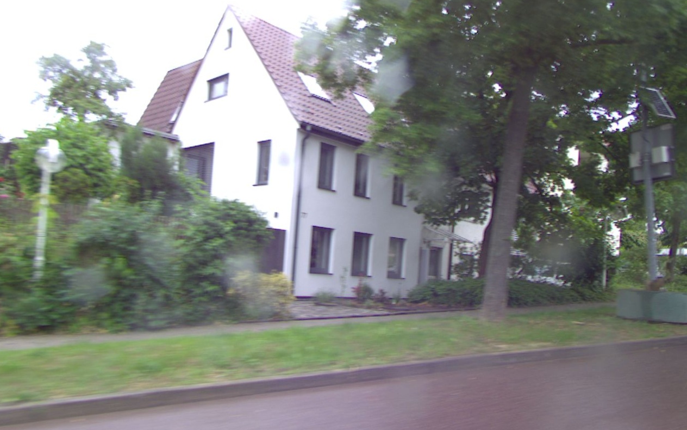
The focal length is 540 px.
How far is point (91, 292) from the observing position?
886 cm

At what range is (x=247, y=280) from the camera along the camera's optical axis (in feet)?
39.4

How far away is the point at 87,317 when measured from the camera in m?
8.94

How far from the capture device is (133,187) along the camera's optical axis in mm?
13139

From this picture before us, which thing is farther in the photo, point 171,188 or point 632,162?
point 171,188

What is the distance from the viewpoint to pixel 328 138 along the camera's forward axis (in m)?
17.1

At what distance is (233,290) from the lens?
12.1 meters

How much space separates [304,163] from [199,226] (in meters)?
6.32

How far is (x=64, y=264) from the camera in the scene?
28.9 ft

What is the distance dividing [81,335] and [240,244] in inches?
139

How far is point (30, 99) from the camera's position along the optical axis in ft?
57.1

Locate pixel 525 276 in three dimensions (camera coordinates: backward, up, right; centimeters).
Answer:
(-1670, -181, 548)

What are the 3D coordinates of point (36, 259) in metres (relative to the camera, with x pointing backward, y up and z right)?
(-8.56, -0.72, -5.16)

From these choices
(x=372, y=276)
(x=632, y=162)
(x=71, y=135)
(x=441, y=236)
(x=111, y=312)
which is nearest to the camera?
(x=111, y=312)

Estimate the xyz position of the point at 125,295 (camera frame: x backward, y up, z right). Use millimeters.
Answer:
(-9010, -1351, -3793)

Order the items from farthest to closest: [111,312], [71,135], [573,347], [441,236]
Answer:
[441,236] > [71,135] > [111,312] > [573,347]

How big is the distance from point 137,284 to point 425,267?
14.1 meters

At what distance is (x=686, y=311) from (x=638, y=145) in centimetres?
301

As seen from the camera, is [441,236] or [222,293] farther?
[441,236]

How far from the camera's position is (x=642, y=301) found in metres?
9.87

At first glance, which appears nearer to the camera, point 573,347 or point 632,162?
point 573,347

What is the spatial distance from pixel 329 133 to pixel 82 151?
7265 mm

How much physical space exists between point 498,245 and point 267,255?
7.91 meters
